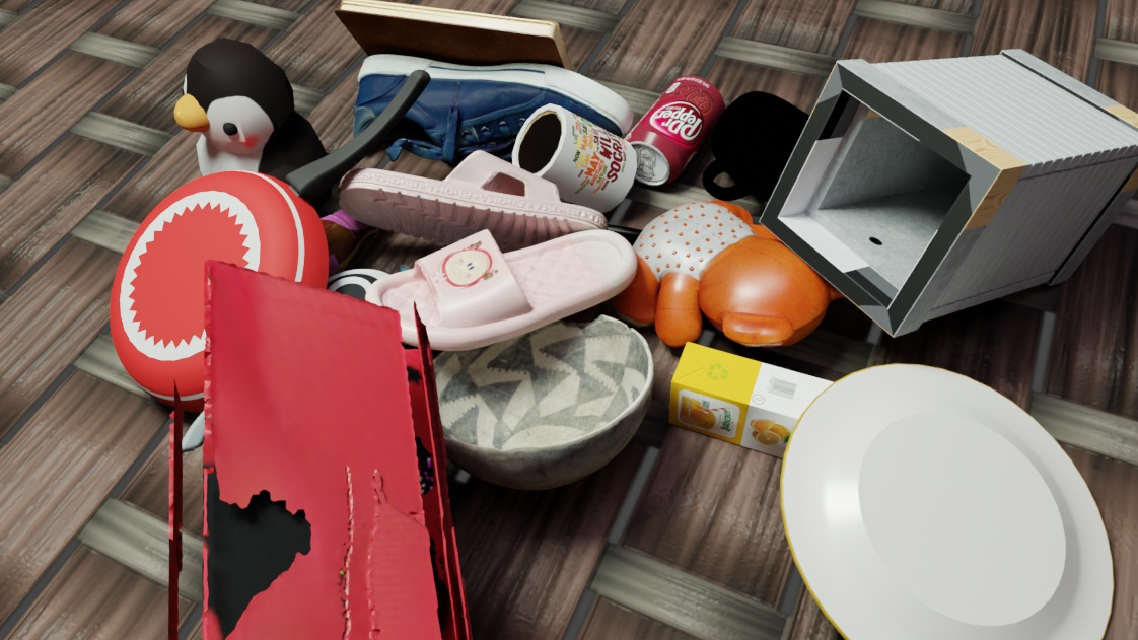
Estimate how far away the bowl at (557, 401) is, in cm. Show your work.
Opposite edges: (438, 401), (649, 401)
Physical span parallel to the image plane: about 15.8 cm
Apparent span = 649 - 438 = 211 px
Focal length: about 930 px
Distance = focal length * physical span / apparent span = 930 * 15.8 / 211 = 69.6 cm
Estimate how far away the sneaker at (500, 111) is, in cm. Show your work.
Opposite edges: (354, 104), (632, 122)
Physical span parallel to the image plane: about 27.9 cm
Apparent span = sqrt((632 - 354)^2 + (122 - 104)^2) = 279 px
Distance = focal length * physical span / apparent span = 930 * 27.9 / 279 = 93.0 cm
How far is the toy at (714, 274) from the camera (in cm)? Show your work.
Opposite edges: (617, 296), (841, 296)
Physical span parallel to the image plane: about 18.7 cm
Apparent span = 841 - 617 = 224 px
Distance = focal length * physical span / apparent span = 930 * 18.7 / 224 = 77.6 cm
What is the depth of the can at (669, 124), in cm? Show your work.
Opposite edges: (705, 79), (636, 181)
Physical span parallel to the image plane: about 12.1 cm
Apparent span = sqrt((705 - 636)^2 + (181 - 79)^2) = 123 px
Distance = focal length * physical span / apparent span = 930 * 12.1 / 123 = 91.5 cm
